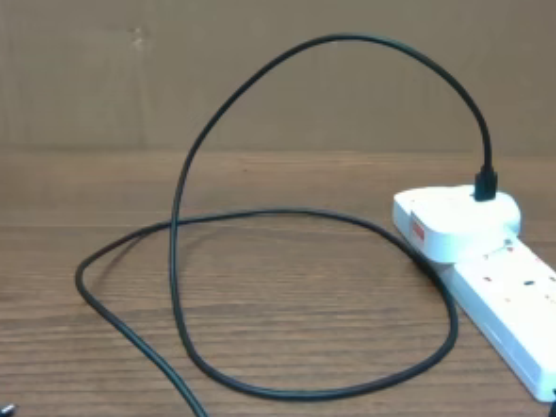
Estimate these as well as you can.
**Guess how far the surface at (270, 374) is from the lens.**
35.4 cm

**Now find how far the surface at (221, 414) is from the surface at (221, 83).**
35.9 cm

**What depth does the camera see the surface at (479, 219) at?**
39.4 cm

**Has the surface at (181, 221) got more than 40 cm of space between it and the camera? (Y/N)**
Y

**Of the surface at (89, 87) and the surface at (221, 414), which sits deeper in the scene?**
The surface at (89, 87)

